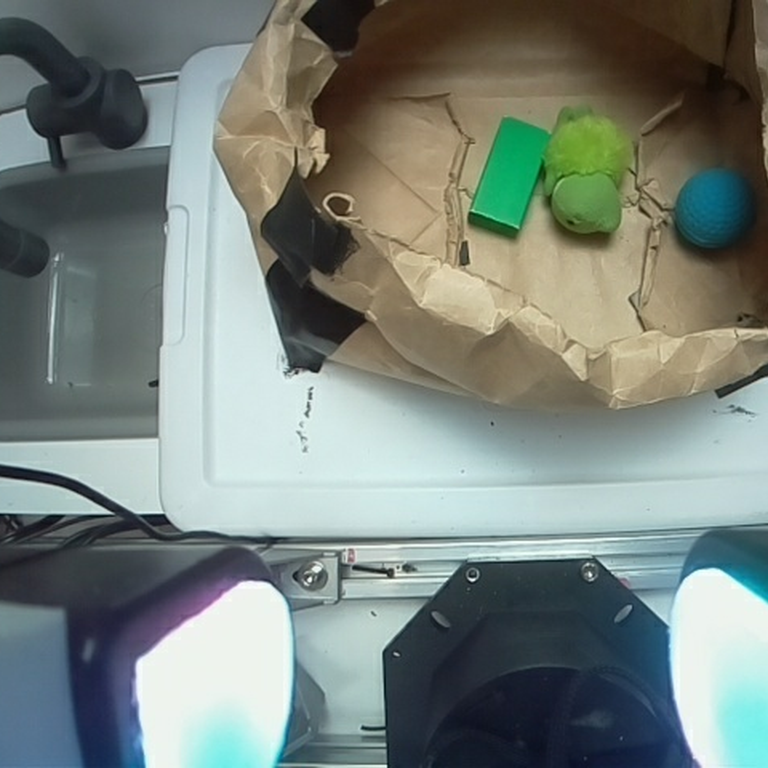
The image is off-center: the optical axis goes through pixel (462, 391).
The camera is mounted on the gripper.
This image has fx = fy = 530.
[request] Could you estimate the x, y, z coordinates of the blue ball relative to the camera? I'd like them in centimetres, and the axes are x right, y up, z backward.
[reply] (12.9, 9.4, -26.5)
[request] Tell me the coordinates of the fuzzy yellow-green plush toy in the camera's frame of reference, where the axes are x right, y up, z backward, in centimetres.
[reply] (6.4, 11.7, -27.3)
[request] Give the 3D coordinates of the white lid relative to the camera origin, in centimetres, with the axis convention x right, y up, z backward.
[reply] (3.2, -3.5, -29.0)
